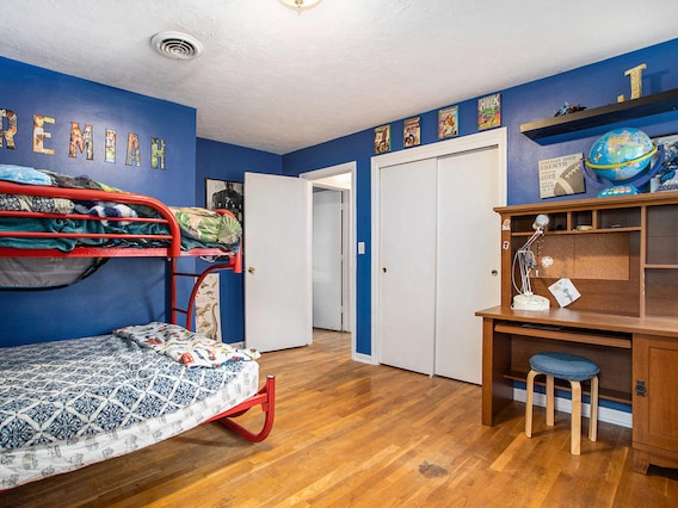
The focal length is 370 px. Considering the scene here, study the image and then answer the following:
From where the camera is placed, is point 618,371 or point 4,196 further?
point 618,371

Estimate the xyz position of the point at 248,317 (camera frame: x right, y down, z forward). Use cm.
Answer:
(-97, 69, 399)

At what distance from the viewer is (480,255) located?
3.08 metres

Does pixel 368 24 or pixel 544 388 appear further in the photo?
pixel 544 388

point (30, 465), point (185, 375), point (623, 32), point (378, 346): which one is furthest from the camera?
point (378, 346)

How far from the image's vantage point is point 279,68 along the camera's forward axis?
248 cm

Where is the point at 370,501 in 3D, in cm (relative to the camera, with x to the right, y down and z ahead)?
(14, 109, 166)

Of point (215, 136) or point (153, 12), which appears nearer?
point (153, 12)

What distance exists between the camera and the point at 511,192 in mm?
2860

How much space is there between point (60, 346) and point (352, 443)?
1.84m

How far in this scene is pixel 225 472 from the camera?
1.87 meters

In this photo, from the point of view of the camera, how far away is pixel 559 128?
249 centimetres

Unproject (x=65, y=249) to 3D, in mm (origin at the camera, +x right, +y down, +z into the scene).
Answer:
(-1209, -18, 1603)

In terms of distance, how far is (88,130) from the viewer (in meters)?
2.60

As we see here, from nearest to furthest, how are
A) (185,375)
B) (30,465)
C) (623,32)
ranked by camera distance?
(30,465)
(185,375)
(623,32)

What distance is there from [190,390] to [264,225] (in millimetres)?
2581

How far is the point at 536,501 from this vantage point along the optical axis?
1.68m

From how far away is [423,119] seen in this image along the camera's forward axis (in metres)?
3.35

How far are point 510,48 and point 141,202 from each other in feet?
7.46

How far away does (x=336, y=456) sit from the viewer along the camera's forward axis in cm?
203

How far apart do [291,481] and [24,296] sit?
6.73 feet

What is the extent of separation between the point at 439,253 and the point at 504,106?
49.3 inches

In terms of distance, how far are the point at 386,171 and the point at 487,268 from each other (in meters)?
1.32
